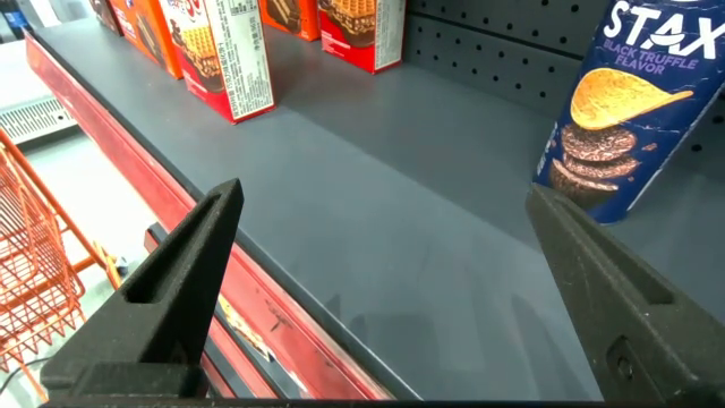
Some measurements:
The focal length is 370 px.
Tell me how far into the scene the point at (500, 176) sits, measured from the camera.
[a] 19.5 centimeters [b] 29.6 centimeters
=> [b] 29.6 centimeters
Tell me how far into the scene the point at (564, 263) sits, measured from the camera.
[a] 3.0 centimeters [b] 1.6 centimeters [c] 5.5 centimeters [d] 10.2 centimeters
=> [d] 10.2 centimeters
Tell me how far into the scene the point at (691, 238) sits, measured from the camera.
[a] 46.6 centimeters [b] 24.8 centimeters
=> [b] 24.8 centimeters
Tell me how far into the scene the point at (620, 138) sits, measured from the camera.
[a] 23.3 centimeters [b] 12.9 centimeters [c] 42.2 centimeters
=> [a] 23.3 centimeters
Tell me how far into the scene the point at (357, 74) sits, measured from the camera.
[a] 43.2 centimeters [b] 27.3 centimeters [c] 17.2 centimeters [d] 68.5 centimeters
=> [a] 43.2 centimeters
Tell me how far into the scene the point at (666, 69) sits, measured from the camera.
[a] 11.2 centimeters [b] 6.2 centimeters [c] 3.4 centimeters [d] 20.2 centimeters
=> [d] 20.2 centimeters
